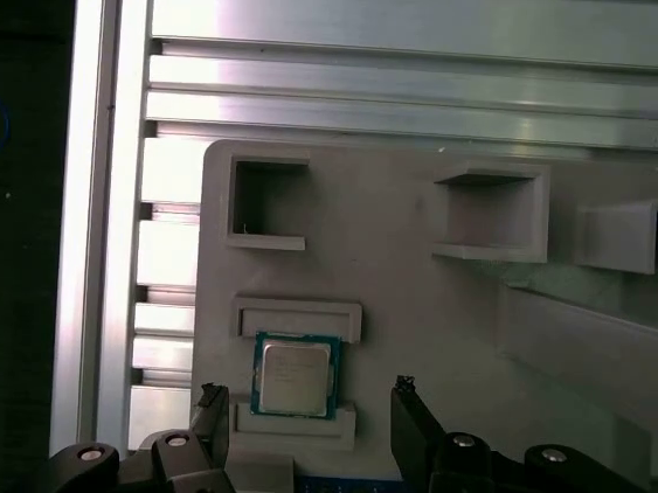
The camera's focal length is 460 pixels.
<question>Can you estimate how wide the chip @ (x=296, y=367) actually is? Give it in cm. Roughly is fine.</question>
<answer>4 centimetres.</answer>
